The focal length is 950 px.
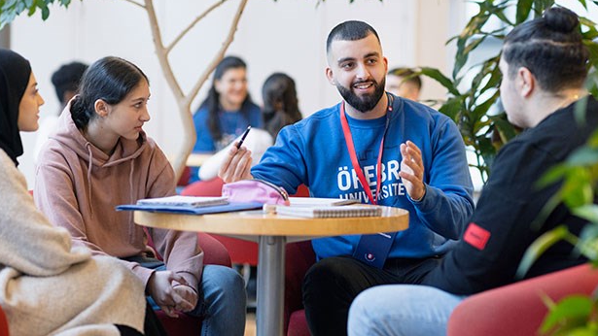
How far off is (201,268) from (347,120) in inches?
27.5

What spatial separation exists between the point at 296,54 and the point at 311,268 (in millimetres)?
4933

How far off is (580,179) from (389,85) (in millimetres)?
4553

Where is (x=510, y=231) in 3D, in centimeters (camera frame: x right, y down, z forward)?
(46, 14, 209)

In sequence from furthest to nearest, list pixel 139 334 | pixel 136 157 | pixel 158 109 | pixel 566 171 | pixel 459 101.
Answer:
pixel 158 109 → pixel 459 101 → pixel 136 157 → pixel 139 334 → pixel 566 171

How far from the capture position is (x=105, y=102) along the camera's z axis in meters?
2.85

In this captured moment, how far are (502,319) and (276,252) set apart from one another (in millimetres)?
765

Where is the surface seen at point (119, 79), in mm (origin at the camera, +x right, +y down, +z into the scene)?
(-537, -266, 2847)

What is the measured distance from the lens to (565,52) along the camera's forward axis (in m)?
2.22

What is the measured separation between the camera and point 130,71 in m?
2.87

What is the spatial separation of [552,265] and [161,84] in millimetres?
5520

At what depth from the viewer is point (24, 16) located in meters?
6.83

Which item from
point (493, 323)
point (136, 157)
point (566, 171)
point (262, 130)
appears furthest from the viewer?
point (262, 130)

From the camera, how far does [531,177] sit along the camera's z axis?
2.09 metres

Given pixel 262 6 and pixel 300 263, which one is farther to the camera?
pixel 262 6

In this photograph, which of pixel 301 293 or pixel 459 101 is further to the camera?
pixel 459 101

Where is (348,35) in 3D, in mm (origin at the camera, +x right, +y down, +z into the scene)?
(159, -427, 3074)

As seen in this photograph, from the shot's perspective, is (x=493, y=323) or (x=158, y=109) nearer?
(x=493, y=323)

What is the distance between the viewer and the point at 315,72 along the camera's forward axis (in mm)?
7641

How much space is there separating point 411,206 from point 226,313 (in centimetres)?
68

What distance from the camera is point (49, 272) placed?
2293 mm

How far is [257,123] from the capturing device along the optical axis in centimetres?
625

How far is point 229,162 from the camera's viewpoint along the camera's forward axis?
2.83 metres
